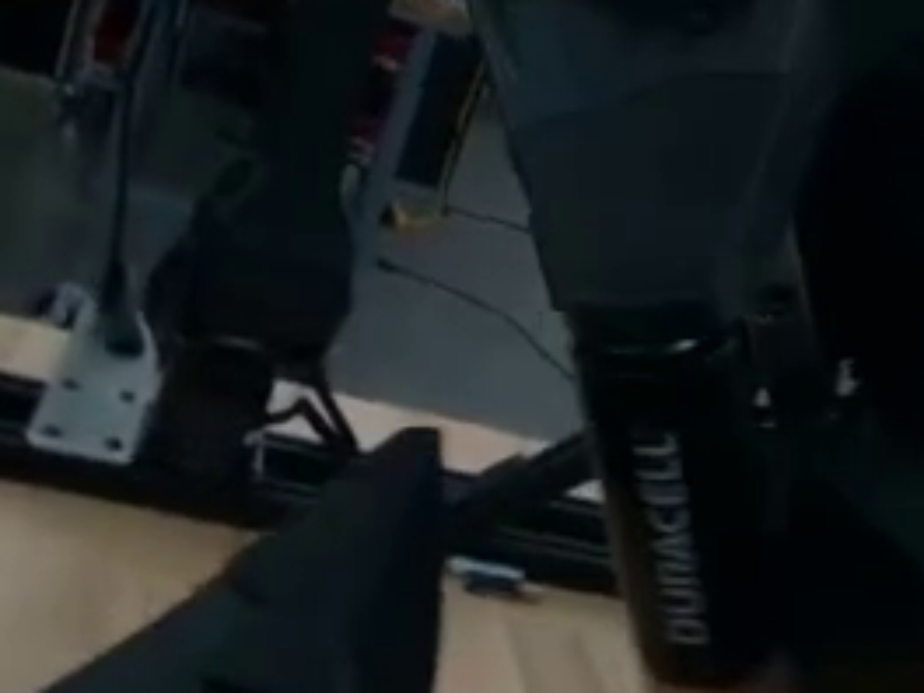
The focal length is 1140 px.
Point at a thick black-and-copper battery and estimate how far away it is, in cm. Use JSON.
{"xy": [691, 502], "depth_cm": 9.2}
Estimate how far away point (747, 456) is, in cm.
9.3
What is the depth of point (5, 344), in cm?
65.0
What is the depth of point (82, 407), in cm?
58.2
